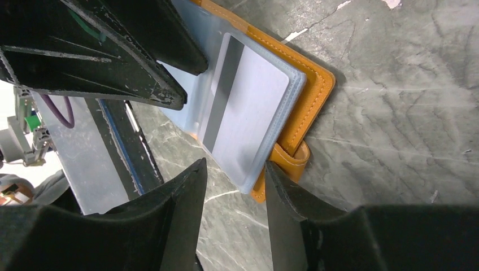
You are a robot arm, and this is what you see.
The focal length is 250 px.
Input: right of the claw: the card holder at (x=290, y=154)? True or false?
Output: true
